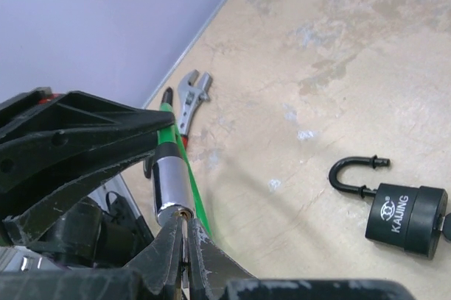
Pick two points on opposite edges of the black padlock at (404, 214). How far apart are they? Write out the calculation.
Physical size: about 5.3 cm
Edge pixels: (388, 244), (419, 187)
Size in pixels = sqrt((419 - 388)^2 + (244 - 187)^2) = 65 px
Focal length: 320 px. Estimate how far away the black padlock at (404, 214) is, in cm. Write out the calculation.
Depth = focal length * physical size / size in pixels = 320 * 5.3 / 65 = 26.1 cm
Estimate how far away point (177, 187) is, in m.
0.17
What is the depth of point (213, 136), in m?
0.48
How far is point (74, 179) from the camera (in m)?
0.20
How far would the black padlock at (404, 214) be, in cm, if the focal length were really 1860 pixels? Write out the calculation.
Depth = focal length * physical size / size in pixels = 1860 * 5.3 / 65 = 151.7 cm
